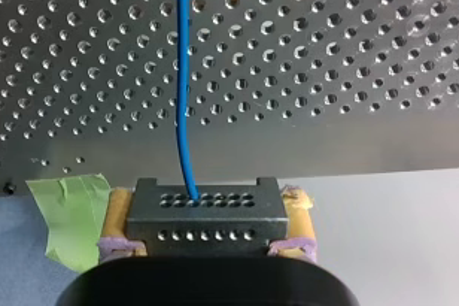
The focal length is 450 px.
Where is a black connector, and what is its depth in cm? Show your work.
Position in the image: (206, 212)
Endpoints: (127, 216), (286, 216)
Size in the image = 286 − 127 = 159 px
True size ≈ 3.7 cm
Distance from the camera = focal length × true size ÷ size in the image = 450 × 3.7 ÷ 159 = 10.5 cm
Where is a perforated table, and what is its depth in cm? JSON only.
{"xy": [370, 60], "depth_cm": 29.0}
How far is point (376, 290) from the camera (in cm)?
48.9
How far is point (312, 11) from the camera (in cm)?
27.0
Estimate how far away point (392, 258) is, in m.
0.450
